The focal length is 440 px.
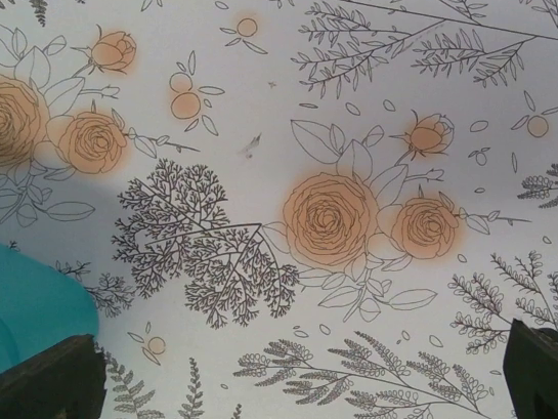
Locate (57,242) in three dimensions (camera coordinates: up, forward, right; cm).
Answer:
(-1.4, 19.2, -9.4)

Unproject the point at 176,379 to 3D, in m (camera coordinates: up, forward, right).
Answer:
(-0.072, 0.190, -0.043)

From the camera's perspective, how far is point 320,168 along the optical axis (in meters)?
0.186

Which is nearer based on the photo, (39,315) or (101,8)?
(39,315)

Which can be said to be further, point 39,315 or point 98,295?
point 98,295

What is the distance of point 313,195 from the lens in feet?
0.611

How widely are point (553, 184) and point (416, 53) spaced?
0.081 metres

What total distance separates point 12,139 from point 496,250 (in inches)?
8.34

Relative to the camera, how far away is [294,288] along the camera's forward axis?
187 millimetres

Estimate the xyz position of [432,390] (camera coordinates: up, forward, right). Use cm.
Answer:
(-7.7, 18.4, 6.6)

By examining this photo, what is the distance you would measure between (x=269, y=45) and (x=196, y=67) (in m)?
0.033

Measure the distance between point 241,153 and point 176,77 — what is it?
43mm

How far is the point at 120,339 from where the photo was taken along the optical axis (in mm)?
191

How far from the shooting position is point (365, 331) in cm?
18.6

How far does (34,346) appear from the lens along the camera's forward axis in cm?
14.6

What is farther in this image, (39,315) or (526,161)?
(526,161)

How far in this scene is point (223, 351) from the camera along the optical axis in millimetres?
189

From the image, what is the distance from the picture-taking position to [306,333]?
0.187 m

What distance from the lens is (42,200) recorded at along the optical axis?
19.2 centimetres

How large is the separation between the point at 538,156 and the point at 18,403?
195mm

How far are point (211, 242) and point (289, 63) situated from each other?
3.27 inches
